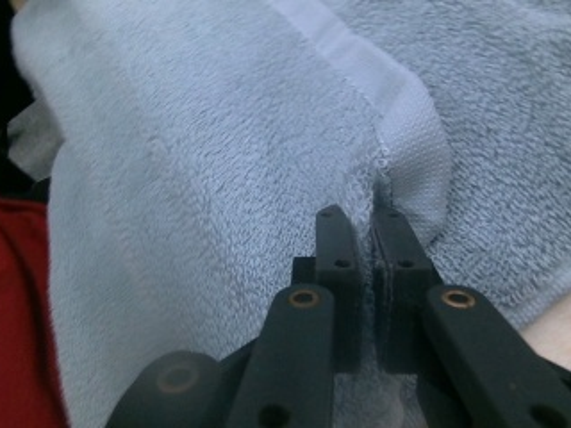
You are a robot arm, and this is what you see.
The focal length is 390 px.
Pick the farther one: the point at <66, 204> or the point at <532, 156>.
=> point at <66, 204>
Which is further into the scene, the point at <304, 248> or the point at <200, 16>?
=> point at <200, 16>
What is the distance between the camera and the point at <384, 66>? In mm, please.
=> 137
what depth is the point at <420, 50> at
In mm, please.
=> 143
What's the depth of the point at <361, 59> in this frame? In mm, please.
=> 145
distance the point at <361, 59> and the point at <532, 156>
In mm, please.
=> 72
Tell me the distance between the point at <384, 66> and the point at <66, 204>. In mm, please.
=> 165
